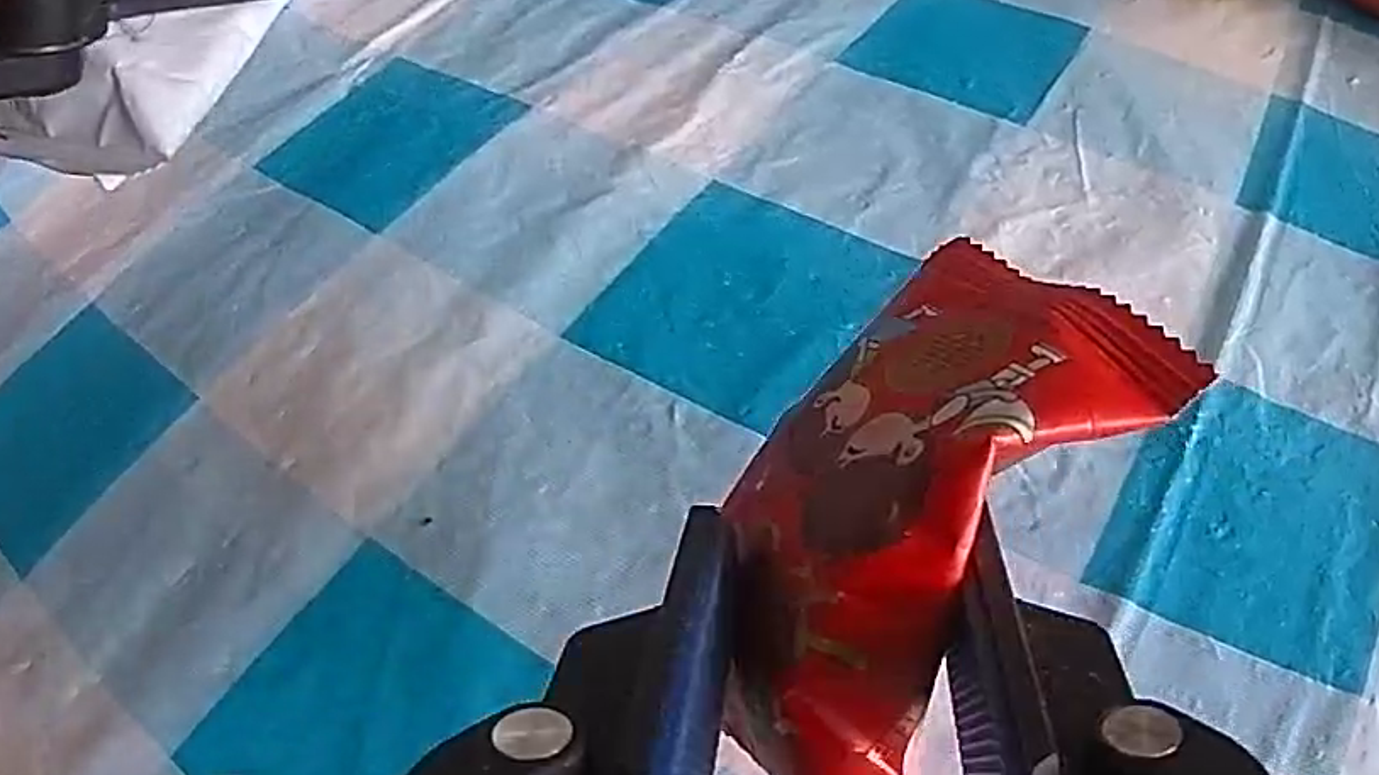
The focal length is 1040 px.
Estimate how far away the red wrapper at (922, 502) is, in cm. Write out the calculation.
True span ≈ 6.5 cm
Endpoints: (747, 748), (1076, 287)
Span in pixels = √((1076 − 747)² + (748 − 287)²) = 566 px
Depth = focal length × true span / span in pixels = 1040 × 6.5 / 566 = 11.9 cm
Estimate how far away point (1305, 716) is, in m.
0.15
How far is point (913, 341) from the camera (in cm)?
12.2
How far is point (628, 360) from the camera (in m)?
0.20
